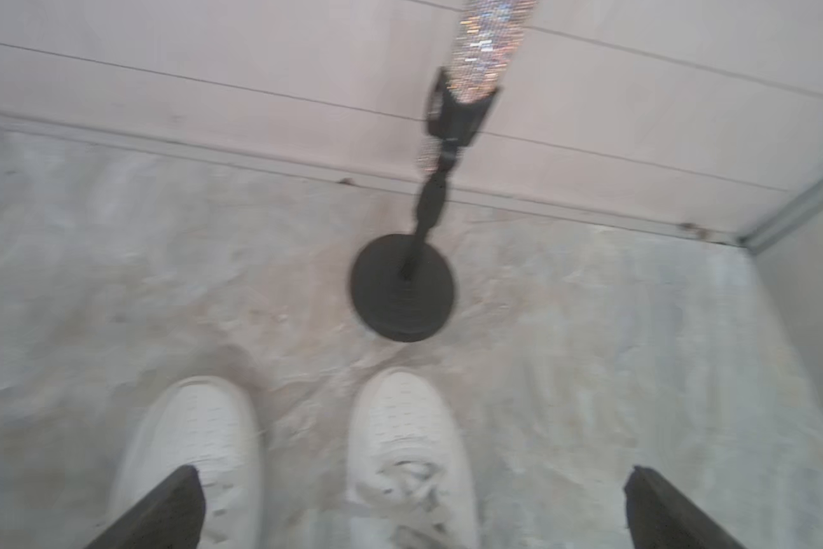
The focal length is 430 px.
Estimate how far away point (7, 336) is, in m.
0.359
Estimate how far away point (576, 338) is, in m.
0.466
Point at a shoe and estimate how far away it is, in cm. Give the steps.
Location: (412, 509)
Edge pixels: (346, 488), (473, 483)
Apparent size = sqrt((473 - 346)**2 + (488 - 483)**2) = 127 px
Physical size ~ 9.6 cm
Depth = focal length * physical size / apparent size = 430 * 9.6 / 127 = 32.5 cm
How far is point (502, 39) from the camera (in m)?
0.253
